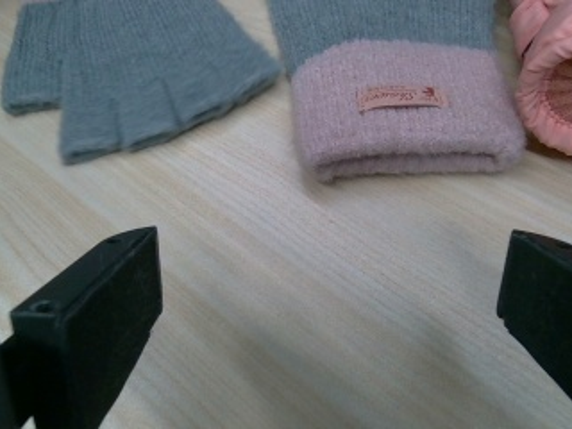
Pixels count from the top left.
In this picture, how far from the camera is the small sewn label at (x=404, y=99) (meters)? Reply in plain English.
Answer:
The depth of the small sewn label at (x=404, y=99) is 0.135 metres.
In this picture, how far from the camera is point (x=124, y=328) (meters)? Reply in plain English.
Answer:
The depth of point (x=124, y=328) is 0.074 metres.
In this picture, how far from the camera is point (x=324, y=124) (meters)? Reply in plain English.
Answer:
The depth of point (x=324, y=124) is 0.136 metres.
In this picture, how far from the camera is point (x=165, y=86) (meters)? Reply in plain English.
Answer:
The depth of point (x=165, y=86) is 0.166 metres.
